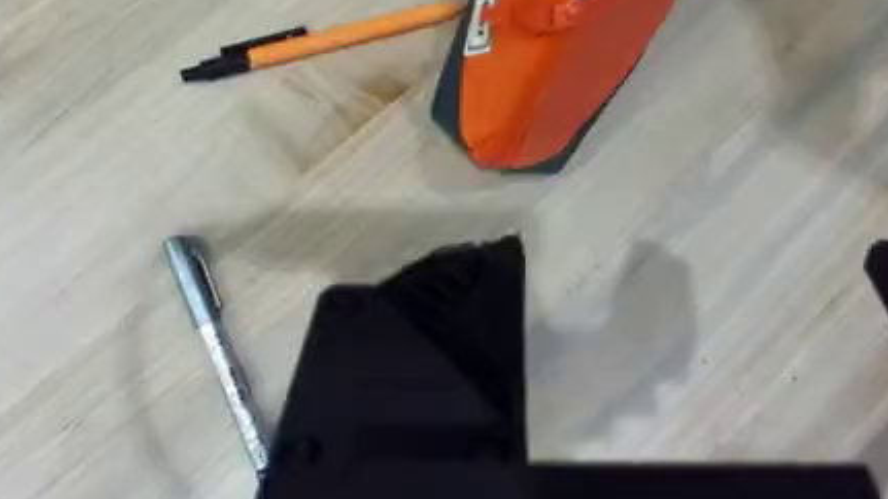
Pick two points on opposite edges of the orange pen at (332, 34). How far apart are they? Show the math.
True size ~ 14.2 cm
Edges: (182, 72), (456, 4)
Apparent size = sqrt((456 - 182)**2 + (72 - 4)**2) = 282 px
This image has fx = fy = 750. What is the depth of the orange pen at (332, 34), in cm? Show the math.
Depth = focal length * true size / apparent size = 750 * 14.2 / 282 = 37.8 cm
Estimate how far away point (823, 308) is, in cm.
43.7
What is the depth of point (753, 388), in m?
0.42
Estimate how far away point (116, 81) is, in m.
0.37
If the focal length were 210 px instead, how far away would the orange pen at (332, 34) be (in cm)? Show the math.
Depth = focal length * true size / apparent size = 210 * 14.2 / 282 = 10.6 cm
